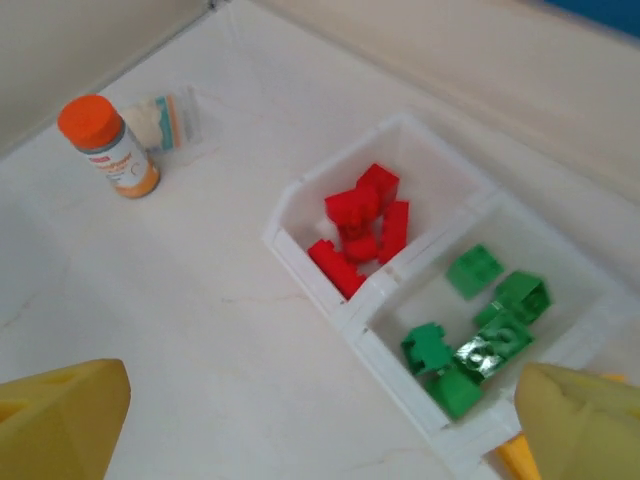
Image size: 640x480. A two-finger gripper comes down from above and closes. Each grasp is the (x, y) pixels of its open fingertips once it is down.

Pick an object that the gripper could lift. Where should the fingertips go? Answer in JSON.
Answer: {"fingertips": [[69, 157], [134, 116]]}

